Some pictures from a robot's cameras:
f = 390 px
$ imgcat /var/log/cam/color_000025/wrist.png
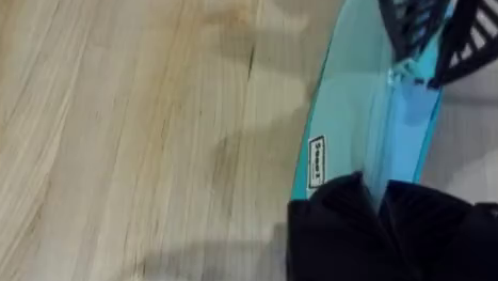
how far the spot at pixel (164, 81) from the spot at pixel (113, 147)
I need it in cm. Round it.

That's roughly 7 cm.

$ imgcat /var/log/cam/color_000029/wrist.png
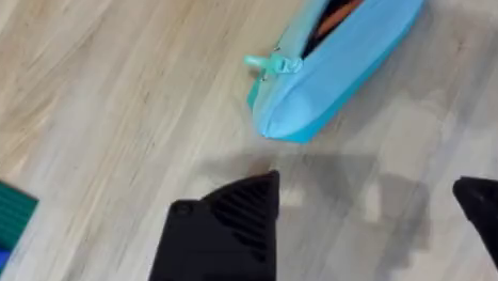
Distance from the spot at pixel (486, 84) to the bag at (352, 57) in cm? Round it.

About 17 cm.

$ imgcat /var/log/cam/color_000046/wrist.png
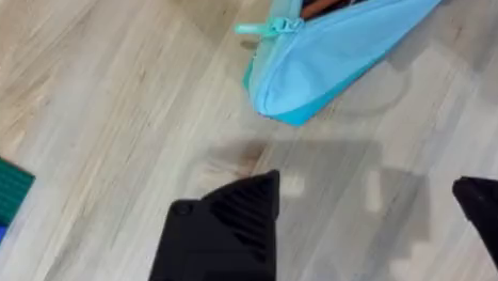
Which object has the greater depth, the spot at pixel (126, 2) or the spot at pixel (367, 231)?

The spot at pixel (126, 2) is the farther one.

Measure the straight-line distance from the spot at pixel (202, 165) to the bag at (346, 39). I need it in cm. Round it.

Around 18 cm.

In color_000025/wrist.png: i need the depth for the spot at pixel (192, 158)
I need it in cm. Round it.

The spot at pixel (192, 158) sits about 29 cm away.

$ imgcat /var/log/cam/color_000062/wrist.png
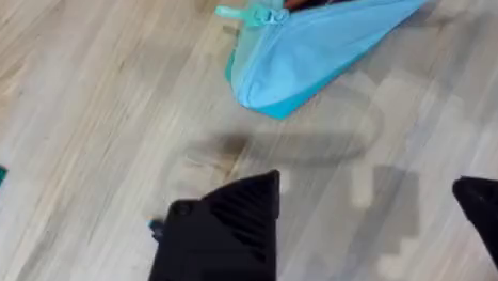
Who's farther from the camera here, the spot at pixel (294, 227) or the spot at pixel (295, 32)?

The spot at pixel (294, 227) is the more distant one.

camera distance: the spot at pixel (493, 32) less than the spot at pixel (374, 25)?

no

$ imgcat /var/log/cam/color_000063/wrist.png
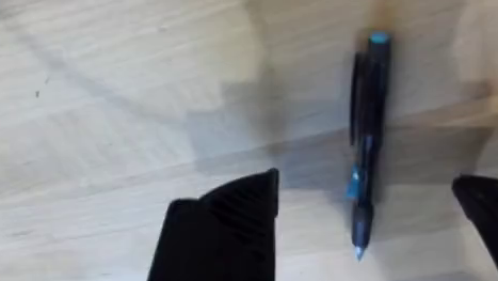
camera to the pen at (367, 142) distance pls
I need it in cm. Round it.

Looks like 19 cm.

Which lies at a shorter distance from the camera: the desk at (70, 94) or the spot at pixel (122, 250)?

The closer one is the desk at (70, 94).

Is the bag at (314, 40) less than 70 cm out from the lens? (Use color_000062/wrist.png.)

yes

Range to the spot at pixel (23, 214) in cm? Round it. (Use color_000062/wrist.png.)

Around 39 cm.

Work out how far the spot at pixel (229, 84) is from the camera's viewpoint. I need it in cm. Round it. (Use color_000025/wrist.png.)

About 32 cm from the camera.

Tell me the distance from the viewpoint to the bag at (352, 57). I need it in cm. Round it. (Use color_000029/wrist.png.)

It's about 32 cm away.

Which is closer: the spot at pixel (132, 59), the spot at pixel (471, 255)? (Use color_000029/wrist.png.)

I'd say the spot at pixel (471, 255).

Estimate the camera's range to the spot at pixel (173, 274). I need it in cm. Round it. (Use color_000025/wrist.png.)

Its depth is about 26 cm.

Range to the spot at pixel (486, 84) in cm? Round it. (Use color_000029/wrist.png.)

It's about 38 cm away.

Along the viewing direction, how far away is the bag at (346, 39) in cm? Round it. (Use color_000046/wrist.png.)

Its depth is about 32 cm.

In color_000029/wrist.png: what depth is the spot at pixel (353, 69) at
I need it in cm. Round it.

33 cm or so.

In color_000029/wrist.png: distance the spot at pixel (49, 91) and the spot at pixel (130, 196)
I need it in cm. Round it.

My estimate is 14 cm.

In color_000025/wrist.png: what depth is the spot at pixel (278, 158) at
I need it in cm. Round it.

Estimated at 29 cm.

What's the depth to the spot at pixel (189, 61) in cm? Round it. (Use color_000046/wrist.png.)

41 cm, roughly.

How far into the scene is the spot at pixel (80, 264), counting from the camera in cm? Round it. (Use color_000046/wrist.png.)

Approximately 39 cm.

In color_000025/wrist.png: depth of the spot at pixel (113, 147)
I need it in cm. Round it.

Roughly 30 cm from the viewpoint.

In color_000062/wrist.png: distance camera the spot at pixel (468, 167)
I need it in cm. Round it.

It's roughly 37 cm from the lens.

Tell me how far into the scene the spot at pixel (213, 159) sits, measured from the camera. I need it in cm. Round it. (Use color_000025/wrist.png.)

Its depth is about 29 cm.

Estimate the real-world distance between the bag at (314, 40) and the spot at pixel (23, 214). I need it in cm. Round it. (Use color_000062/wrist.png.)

The distance is about 32 cm.

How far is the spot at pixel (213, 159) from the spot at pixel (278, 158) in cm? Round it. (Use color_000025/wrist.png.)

roughly 5 cm

